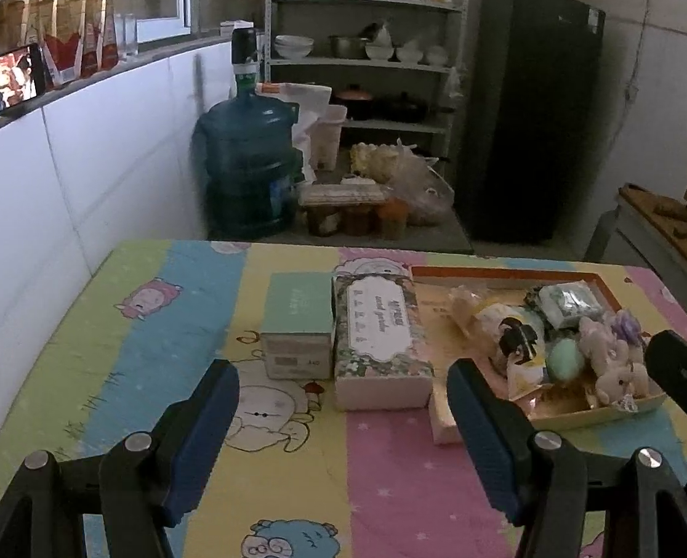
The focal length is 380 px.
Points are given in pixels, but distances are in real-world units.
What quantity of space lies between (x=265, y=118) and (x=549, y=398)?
2.944 feet

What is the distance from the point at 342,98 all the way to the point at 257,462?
190.8 centimetres

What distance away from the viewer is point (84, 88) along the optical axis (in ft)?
1.348

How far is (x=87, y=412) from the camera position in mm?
303

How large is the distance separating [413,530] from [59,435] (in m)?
0.341

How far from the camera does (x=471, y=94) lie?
6.345ft

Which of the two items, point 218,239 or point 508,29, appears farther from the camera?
point 508,29

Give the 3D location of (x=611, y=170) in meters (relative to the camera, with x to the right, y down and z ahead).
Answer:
(1.478, -0.585, 1.636)

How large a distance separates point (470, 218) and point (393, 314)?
1.927 meters

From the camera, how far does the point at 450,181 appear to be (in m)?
2.283

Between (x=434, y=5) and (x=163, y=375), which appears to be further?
(x=434, y=5)

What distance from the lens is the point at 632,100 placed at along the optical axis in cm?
136.5

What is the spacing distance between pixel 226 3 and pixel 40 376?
6.530 feet

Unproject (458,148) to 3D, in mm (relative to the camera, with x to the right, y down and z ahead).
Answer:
(714, -805, 2177)

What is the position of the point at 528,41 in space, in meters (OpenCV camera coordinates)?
(0.893, -1.135, 1.396)

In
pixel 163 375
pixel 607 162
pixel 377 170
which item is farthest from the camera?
pixel 607 162

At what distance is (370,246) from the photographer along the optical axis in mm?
1070

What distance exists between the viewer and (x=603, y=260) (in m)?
1.176

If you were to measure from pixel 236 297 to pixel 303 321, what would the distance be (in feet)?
0.507

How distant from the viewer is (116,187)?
1.819 feet

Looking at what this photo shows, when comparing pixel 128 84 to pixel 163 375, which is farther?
pixel 128 84

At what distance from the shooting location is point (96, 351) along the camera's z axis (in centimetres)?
36.6

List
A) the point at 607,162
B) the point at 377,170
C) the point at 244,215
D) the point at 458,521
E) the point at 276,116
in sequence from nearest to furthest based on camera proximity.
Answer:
1. the point at 458,521
2. the point at 276,116
3. the point at 244,215
4. the point at 377,170
5. the point at 607,162
